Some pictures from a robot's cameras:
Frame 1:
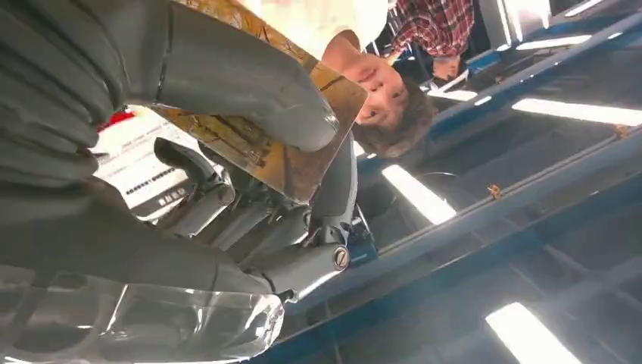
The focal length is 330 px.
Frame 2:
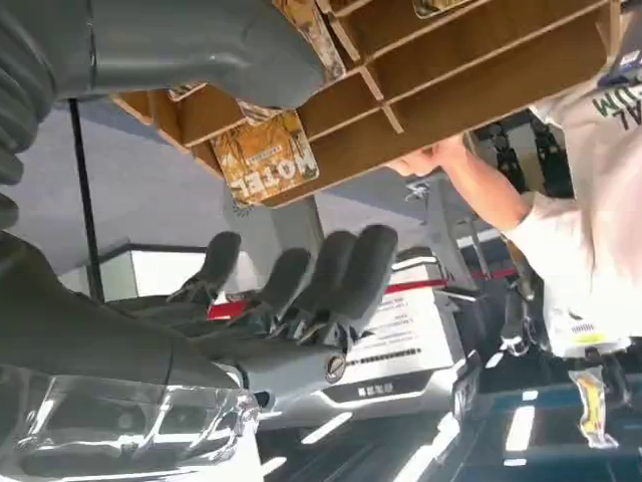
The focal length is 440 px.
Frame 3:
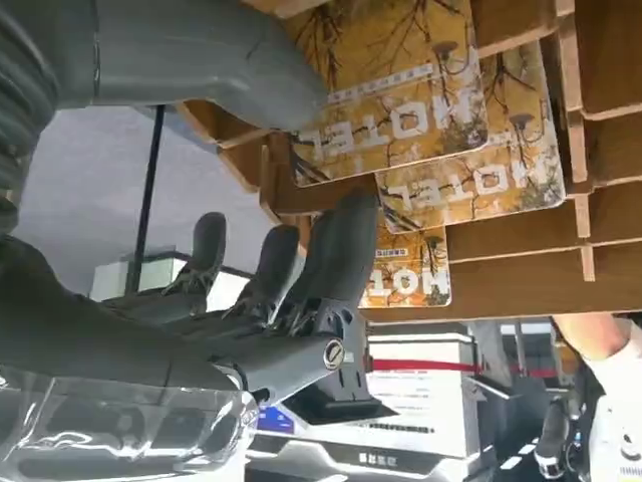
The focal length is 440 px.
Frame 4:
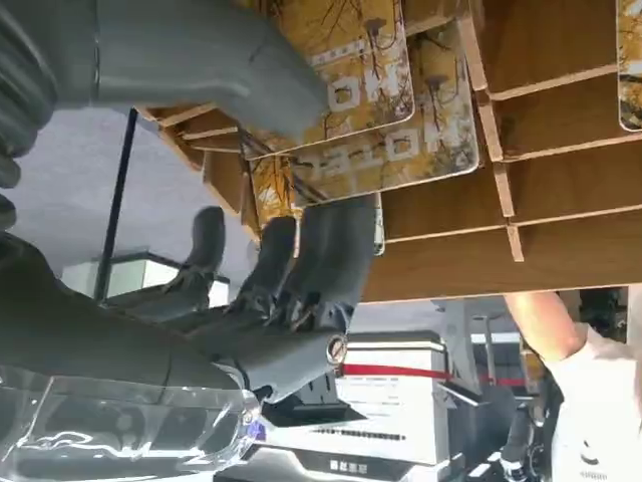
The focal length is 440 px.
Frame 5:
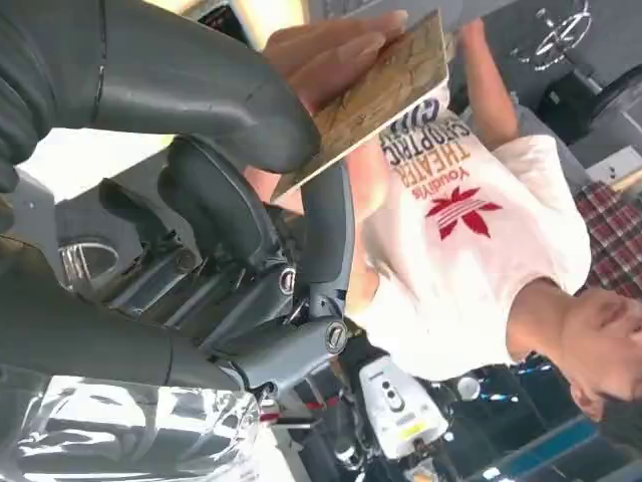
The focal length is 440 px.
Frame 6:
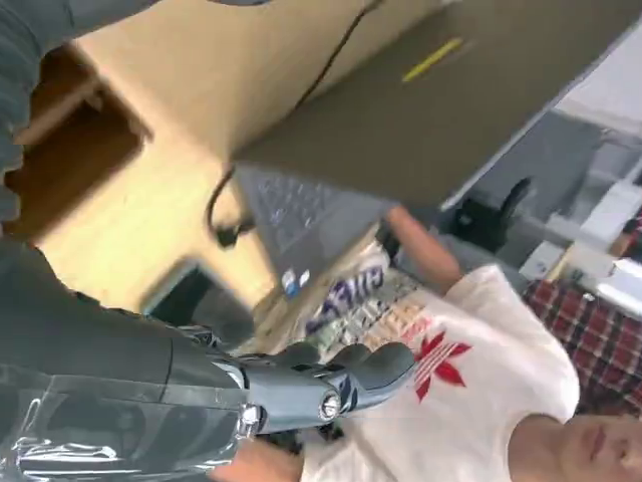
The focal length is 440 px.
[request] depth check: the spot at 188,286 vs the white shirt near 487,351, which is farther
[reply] white shirt near 487,351
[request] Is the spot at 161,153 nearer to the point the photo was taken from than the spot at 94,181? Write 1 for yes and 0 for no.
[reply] 0
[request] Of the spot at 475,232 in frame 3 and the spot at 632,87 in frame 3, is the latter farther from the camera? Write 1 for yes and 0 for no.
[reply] 0
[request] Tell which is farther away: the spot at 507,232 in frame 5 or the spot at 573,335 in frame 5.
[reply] spot at 507,232 in frame 5
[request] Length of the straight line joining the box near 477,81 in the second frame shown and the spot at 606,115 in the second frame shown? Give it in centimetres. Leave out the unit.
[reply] 70.5
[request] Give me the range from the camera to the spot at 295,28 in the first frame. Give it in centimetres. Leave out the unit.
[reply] 73.1
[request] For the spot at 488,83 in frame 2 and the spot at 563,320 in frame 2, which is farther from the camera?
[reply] spot at 563,320 in frame 2
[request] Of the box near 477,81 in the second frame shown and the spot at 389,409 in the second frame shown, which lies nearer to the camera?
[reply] box near 477,81 in the second frame shown
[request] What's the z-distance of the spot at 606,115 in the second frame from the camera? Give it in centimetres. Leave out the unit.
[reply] 76.5
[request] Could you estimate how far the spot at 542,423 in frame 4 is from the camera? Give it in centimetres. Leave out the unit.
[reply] 168.5
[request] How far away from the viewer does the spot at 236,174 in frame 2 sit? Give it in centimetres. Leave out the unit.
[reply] 23.4
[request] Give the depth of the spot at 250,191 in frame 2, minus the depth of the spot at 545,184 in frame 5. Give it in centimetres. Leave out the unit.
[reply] -52.4
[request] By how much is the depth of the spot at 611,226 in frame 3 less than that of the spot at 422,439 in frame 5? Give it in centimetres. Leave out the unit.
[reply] 141.8
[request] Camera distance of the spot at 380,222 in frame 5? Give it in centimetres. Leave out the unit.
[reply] 76.1
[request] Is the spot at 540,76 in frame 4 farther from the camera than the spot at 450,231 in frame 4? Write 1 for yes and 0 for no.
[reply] 0
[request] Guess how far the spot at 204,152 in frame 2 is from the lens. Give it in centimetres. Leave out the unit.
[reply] 23.2
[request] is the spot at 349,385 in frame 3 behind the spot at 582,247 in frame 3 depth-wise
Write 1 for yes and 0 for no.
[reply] 1
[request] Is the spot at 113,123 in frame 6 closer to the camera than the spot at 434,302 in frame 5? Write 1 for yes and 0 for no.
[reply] 1
